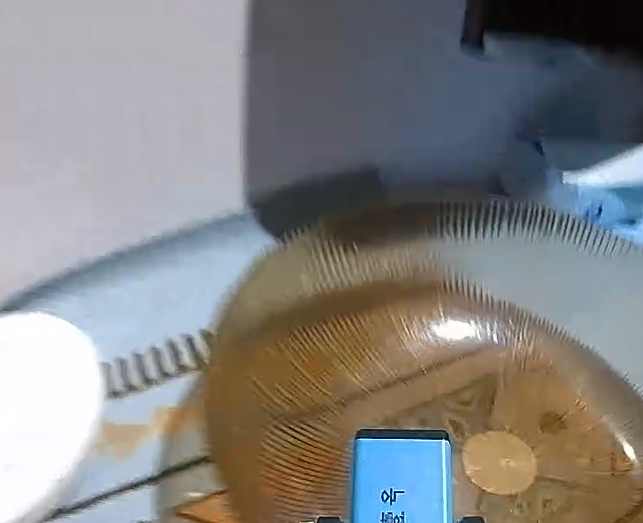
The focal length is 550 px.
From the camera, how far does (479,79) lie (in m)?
0.411

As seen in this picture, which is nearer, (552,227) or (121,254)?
(552,227)

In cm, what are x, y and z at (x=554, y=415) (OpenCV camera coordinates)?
(12.3, 7.8, 26.0)

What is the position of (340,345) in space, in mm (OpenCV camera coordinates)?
(10, 43, 274)

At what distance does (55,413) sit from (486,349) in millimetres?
237

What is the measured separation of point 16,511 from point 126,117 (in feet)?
0.734

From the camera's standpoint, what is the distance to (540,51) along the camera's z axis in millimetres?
287

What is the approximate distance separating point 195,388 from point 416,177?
25.4 centimetres

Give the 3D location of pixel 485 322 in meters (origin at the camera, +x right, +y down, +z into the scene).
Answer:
(0.097, 0.035, 0.313)

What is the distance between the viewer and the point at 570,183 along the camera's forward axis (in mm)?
403

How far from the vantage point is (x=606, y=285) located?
0.959 ft

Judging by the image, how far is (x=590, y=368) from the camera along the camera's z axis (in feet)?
0.946

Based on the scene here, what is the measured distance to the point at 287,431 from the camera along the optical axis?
22.3cm

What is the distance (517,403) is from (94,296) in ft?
0.877

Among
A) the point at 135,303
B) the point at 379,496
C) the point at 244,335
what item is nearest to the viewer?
the point at 379,496

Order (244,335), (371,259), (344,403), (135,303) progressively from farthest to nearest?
1. (135,303)
2. (371,259)
3. (344,403)
4. (244,335)

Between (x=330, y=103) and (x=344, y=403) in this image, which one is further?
(x=330, y=103)

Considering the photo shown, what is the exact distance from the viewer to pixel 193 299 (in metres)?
0.335

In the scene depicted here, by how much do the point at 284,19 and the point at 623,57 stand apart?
0.222 m

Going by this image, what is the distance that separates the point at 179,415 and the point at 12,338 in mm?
119

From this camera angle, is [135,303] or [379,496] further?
[135,303]

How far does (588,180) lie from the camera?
1.332 ft

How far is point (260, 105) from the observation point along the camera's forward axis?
349 millimetres
